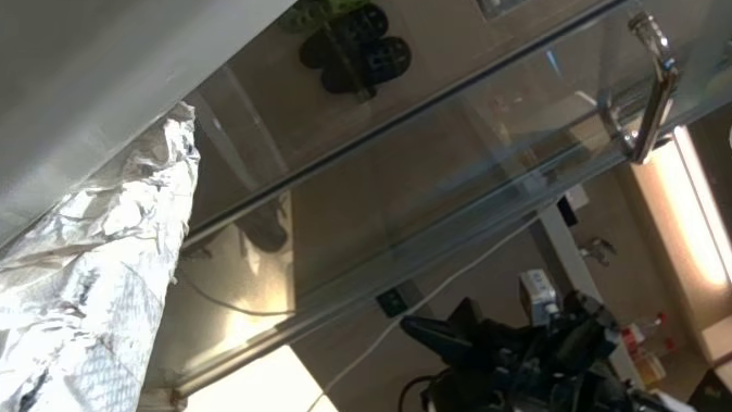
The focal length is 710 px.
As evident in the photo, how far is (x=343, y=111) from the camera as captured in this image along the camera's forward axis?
5.687 ft

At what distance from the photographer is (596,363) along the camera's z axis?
0.69 m

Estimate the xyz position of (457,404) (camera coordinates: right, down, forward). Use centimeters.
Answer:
(9.2, 19.5, 70.7)

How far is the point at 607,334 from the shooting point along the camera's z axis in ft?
2.19

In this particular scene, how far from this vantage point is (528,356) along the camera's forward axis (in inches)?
26.82

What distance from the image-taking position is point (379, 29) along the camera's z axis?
164.8cm

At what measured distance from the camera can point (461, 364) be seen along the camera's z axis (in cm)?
69.9

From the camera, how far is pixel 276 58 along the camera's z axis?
66.23 inches

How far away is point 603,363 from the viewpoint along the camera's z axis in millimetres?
698

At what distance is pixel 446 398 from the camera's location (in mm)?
720
